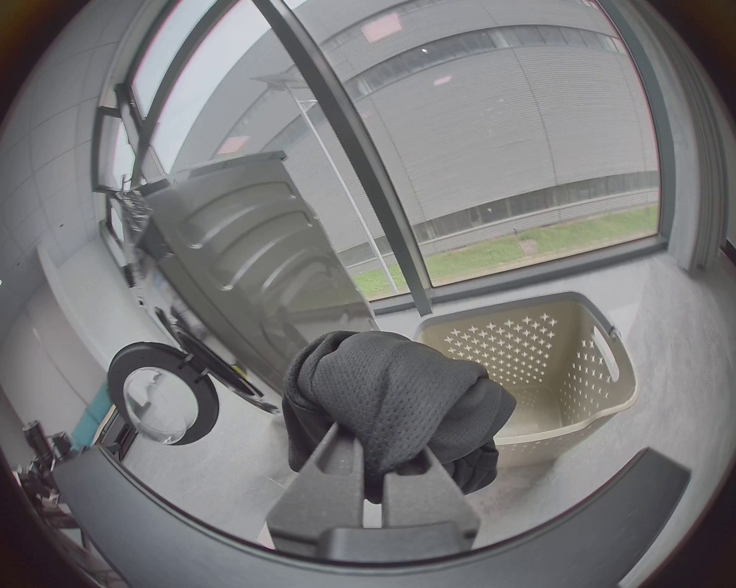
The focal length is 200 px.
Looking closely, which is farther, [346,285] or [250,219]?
[346,285]

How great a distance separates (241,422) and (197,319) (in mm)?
1004

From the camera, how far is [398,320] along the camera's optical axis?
100.3 centimetres

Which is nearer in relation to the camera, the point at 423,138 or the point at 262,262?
the point at 262,262

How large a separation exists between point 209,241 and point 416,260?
733 mm

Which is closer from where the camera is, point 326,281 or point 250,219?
point 250,219

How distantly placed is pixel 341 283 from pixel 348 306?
67 millimetres

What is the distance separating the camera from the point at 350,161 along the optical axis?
24.59 inches

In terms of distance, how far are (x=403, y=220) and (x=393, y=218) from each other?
3.40 inches

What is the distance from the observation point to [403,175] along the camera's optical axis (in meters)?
0.714

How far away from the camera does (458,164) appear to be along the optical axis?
2.081 feet

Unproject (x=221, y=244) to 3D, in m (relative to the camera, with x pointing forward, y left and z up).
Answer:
(0.279, 0.243, 0.080)

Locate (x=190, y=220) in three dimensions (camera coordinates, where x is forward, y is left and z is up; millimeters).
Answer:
(234, 276, 112)

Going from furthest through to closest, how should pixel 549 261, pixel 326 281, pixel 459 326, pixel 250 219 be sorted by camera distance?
pixel 549 261
pixel 326 281
pixel 459 326
pixel 250 219

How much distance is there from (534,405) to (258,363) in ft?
2.269

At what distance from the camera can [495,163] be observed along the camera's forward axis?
587mm

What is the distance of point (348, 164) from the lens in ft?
2.274

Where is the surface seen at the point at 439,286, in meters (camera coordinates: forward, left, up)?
(0.975, -0.359, 0.034)

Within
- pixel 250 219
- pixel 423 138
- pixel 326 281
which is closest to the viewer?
pixel 250 219

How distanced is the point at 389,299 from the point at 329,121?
0.868 metres

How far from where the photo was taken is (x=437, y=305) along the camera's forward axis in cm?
94.5

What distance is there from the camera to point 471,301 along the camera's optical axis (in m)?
0.861

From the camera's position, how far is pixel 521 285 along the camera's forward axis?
0.774m
